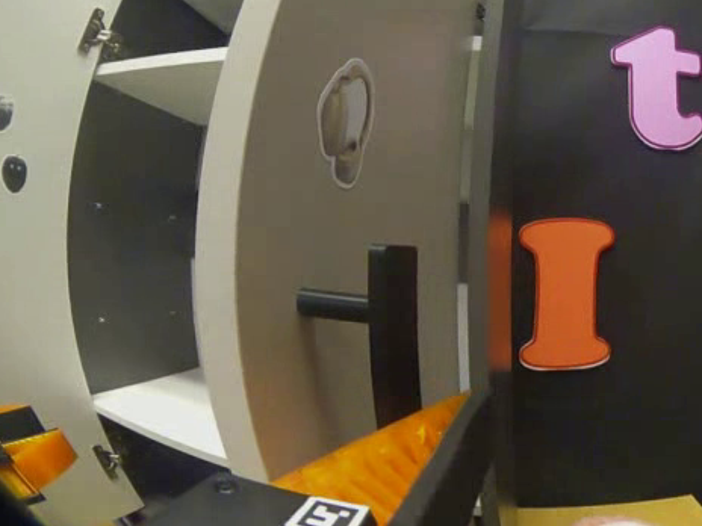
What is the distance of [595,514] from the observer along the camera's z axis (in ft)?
2.35

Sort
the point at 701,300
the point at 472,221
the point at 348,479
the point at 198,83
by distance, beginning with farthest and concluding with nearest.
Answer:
the point at 701,300, the point at 198,83, the point at 472,221, the point at 348,479

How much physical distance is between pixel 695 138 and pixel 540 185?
0.904ft

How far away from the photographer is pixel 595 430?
703 mm

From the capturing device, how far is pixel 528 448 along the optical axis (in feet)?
2.47

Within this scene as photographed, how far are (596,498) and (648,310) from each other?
17.00 inches

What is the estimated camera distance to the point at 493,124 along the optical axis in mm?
299

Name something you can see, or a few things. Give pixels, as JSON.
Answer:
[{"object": "dark handle", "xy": [388, 333]}]

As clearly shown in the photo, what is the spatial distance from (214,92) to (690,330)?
785 millimetres

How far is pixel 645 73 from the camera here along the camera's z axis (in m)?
0.62

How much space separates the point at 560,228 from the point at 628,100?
0.27 m

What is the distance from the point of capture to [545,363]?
71.3 cm

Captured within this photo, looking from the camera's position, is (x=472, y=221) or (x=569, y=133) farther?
(x=569, y=133)

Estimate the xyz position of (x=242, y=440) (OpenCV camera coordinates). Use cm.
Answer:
(-3.5, 5.4, 12.3)

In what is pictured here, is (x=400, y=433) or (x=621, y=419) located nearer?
(x=400, y=433)

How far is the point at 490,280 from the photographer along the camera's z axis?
1.046 feet

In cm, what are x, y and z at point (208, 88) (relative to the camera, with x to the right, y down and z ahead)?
(-18.0, -20.1, 50.5)

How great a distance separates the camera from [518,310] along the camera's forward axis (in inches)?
28.47
